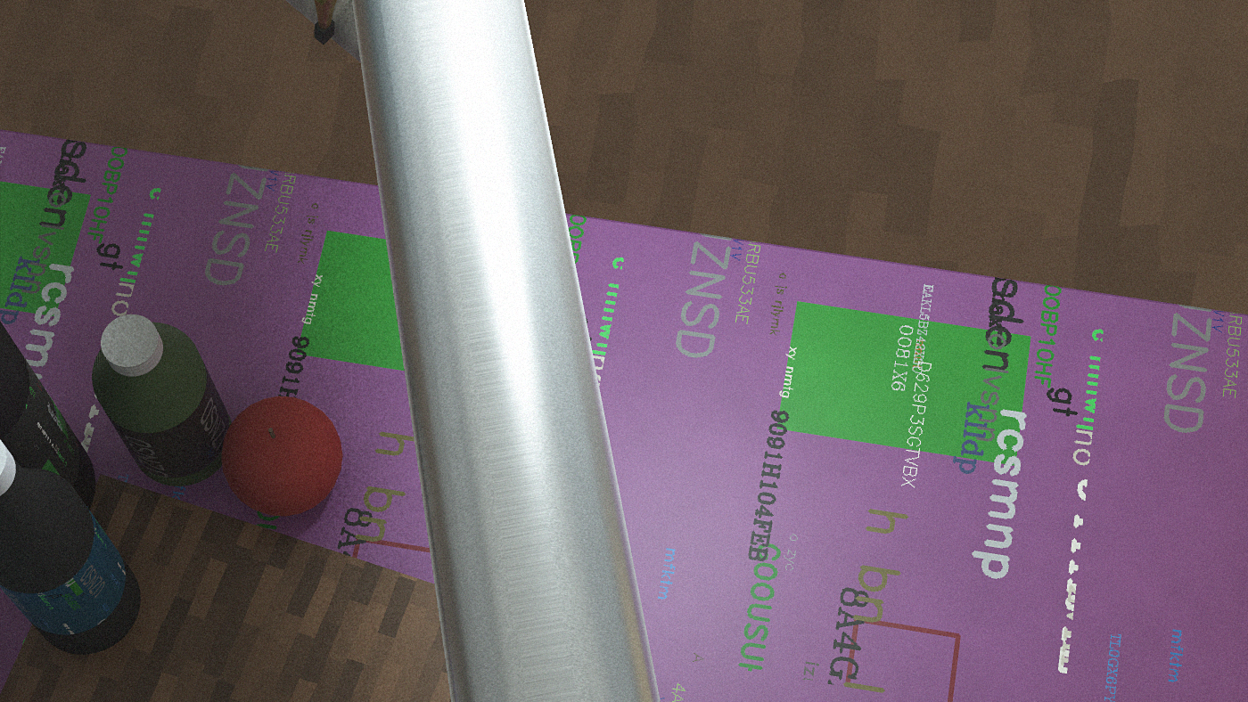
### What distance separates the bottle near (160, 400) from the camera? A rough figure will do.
1.3 m.

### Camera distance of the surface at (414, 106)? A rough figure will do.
0.9 m.

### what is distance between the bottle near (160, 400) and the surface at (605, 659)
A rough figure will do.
0.5 m.

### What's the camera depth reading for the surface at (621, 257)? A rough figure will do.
1.4 m.

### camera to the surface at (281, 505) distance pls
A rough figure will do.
1.3 m.

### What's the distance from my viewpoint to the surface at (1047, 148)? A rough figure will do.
2.2 m.

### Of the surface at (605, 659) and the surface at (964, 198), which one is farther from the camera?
The surface at (964, 198).

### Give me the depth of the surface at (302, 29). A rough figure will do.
2.3 m.

